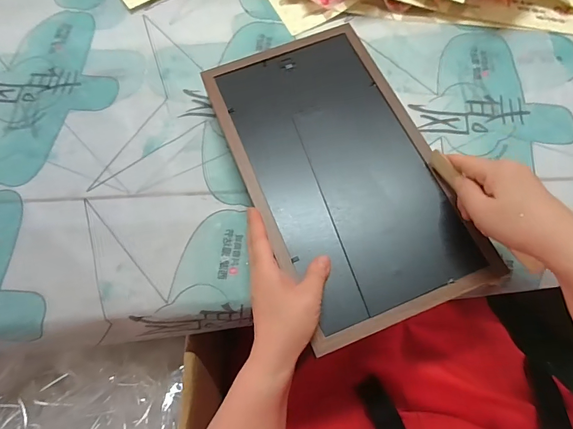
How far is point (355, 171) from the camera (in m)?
0.394
